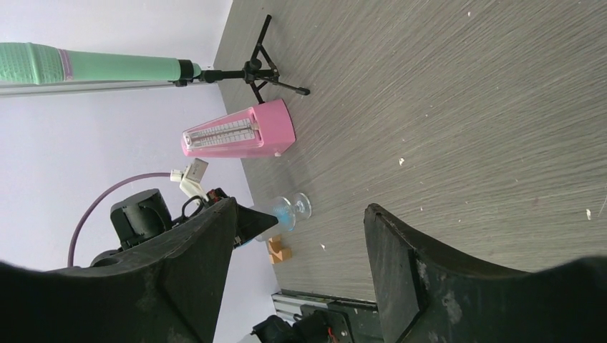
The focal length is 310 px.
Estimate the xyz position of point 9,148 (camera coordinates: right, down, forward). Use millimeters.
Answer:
(-726, -59, 752)

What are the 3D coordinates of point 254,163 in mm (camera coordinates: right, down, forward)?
(-136, -24, 828)

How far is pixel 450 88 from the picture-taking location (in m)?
0.310

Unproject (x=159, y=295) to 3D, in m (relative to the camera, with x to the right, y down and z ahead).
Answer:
(-0.034, 0.029, 0.072)

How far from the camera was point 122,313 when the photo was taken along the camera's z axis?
0.190ft

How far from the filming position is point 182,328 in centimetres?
8.5

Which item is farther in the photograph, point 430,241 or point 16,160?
point 16,160

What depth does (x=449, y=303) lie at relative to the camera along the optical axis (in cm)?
6.2

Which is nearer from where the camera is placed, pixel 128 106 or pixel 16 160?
pixel 16 160

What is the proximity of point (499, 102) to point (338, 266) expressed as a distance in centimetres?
39.2

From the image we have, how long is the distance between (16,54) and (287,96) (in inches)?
15.22

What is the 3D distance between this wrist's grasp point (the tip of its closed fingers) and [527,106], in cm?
22.7

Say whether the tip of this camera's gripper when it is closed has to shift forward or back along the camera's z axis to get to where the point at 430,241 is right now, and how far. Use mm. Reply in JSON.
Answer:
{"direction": "back", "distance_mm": 55}

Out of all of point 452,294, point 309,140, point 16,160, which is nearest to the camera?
point 452,294

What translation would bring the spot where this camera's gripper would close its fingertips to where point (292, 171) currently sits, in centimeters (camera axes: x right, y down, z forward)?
(-2.4, -1.9, 49.5)

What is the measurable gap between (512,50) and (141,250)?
30.3 cm

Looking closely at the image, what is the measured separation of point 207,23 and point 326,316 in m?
0.767

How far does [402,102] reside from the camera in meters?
0.366

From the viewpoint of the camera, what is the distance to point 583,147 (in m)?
0.229

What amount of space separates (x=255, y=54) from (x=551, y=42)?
1.494 feet

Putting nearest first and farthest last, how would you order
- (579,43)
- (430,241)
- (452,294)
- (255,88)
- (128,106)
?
1. (452,294)
2. (430,241)
3. (579,43)
4. (255,88)
5. (128,106)

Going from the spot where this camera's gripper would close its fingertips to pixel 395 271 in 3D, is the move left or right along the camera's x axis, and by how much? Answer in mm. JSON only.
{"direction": "right", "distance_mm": 32}

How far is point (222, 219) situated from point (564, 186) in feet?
0.881

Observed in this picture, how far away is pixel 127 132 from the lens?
883 mm

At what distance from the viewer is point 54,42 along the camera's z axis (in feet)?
2.309

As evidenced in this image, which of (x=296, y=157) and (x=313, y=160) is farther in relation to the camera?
(x=296, y=157)

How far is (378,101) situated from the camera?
15.68 inches
